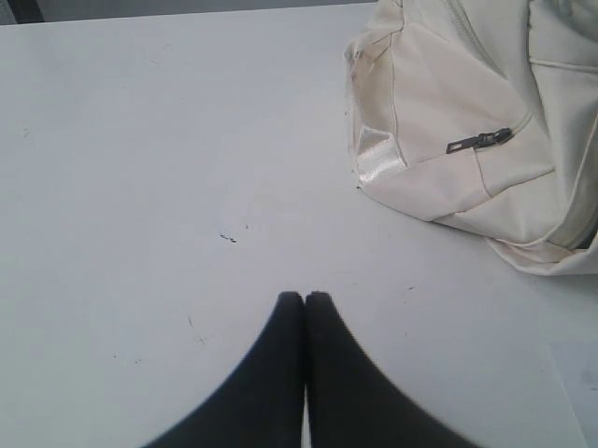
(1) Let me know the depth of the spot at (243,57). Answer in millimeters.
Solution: It's 551 millimeters away.
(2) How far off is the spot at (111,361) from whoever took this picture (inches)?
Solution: About 9.9 inches from the camera.
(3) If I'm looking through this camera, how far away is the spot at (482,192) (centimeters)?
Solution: Roughly 27.5 centimeters.
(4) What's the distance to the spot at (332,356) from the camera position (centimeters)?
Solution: I'd estimate 8.3 centimeters.
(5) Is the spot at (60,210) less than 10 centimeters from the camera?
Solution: no
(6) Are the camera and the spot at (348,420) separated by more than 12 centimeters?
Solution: no
